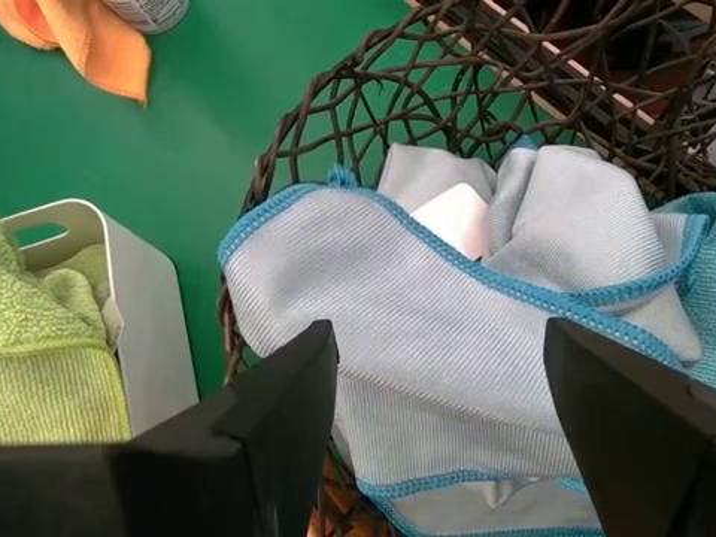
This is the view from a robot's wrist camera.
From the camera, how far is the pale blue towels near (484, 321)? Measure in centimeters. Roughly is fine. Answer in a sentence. The distance between the lens and the pale blue towels near (484, 321) is 16 centimeters.
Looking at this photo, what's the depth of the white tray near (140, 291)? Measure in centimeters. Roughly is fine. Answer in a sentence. From where the picture was taken, the white tray near (140, 291) is about 28 centimeters away.
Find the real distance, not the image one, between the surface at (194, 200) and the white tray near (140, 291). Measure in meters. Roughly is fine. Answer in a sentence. The straight-line distance between the surface at (194, 200) and the white tray near (140, 291) is 0.10 meters.
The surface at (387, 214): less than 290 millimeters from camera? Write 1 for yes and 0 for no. 1
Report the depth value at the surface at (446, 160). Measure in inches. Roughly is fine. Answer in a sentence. The z-distance from the camera to the surface at (446, 160) is 9 inches.
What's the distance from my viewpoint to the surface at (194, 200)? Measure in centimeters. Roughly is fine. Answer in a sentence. Along the camera's viewing axis, the surface at (194, 200) is 36 centimeters out.
